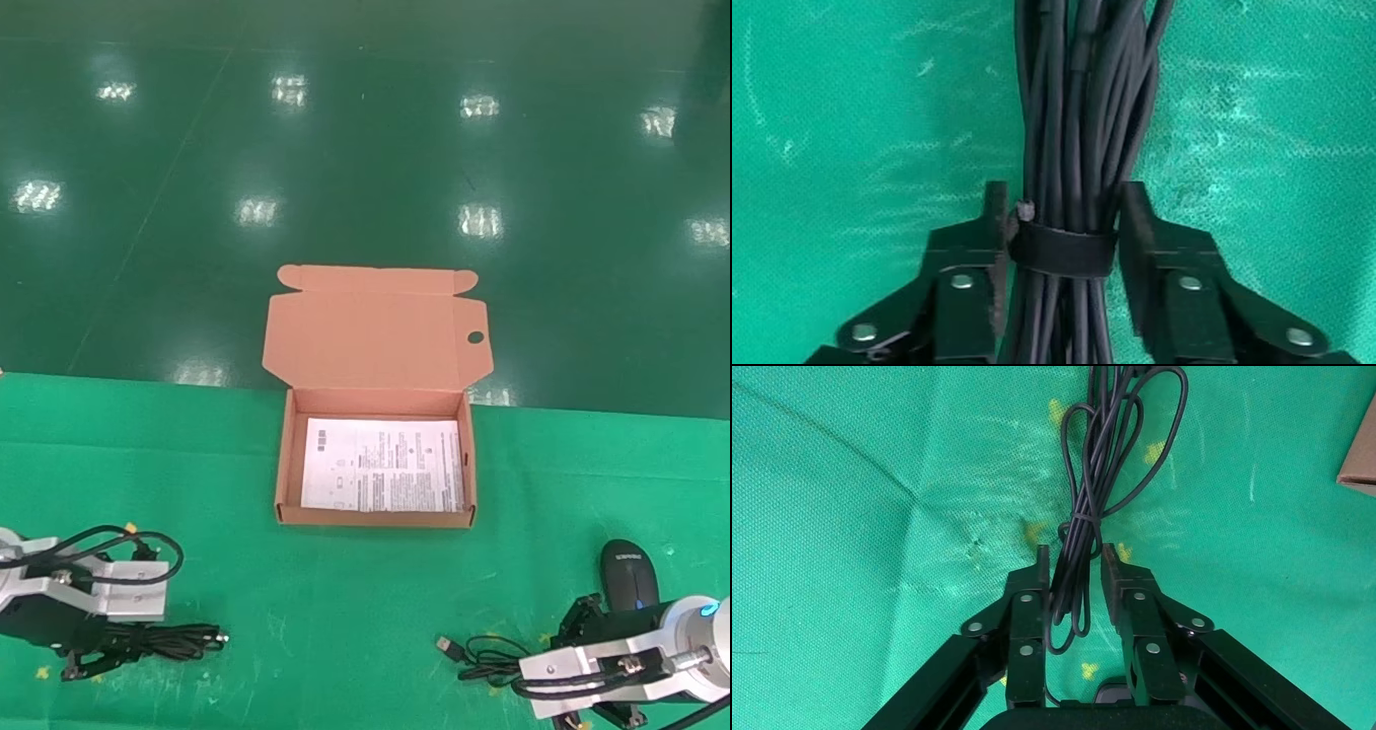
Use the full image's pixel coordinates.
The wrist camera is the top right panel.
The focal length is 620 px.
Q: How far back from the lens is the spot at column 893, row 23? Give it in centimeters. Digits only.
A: 16.9
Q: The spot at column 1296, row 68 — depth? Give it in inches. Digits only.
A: 6.6
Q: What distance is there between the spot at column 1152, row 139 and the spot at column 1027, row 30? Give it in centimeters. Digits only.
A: 4.6
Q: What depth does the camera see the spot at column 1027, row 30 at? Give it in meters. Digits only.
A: 0.154
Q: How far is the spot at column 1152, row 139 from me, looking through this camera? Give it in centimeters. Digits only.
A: 17.3
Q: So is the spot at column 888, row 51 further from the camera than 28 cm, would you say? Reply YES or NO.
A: NO
